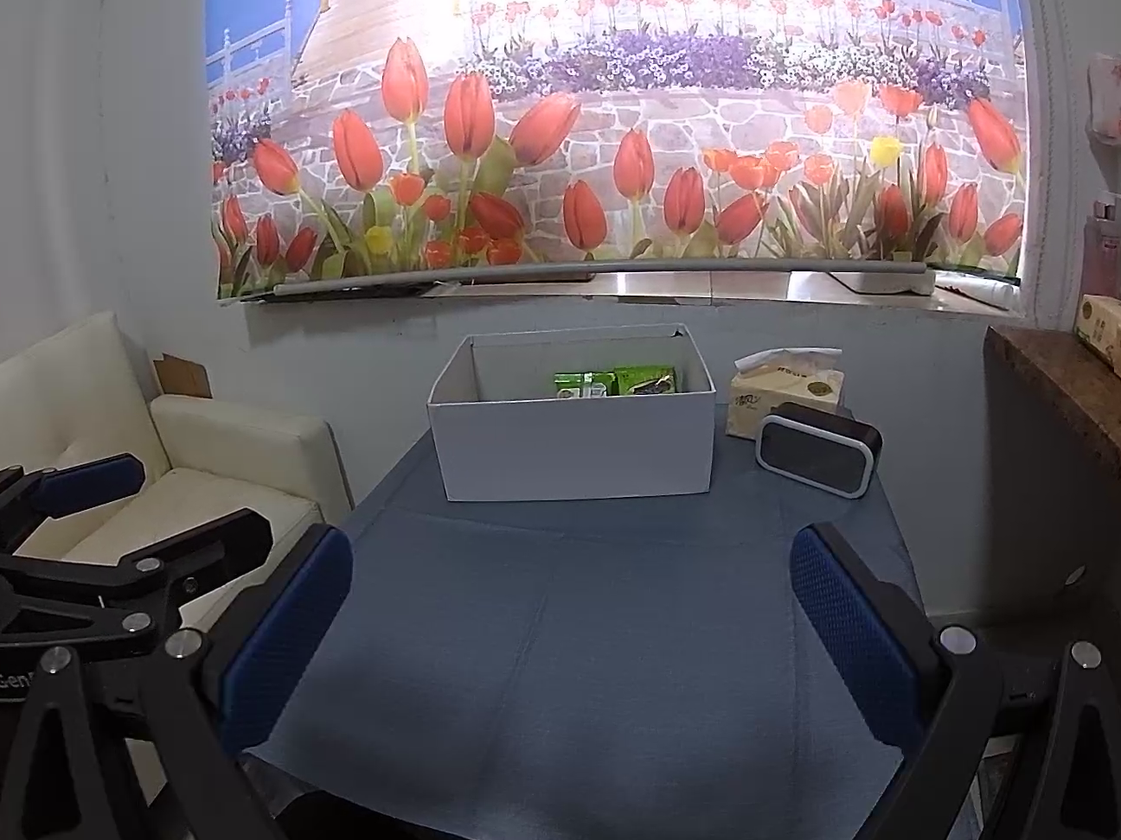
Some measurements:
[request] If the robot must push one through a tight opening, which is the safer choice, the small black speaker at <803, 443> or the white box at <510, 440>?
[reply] the small black speaker
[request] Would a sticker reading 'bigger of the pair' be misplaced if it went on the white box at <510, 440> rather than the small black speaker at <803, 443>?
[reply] no
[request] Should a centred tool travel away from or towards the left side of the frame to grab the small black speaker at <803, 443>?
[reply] away from
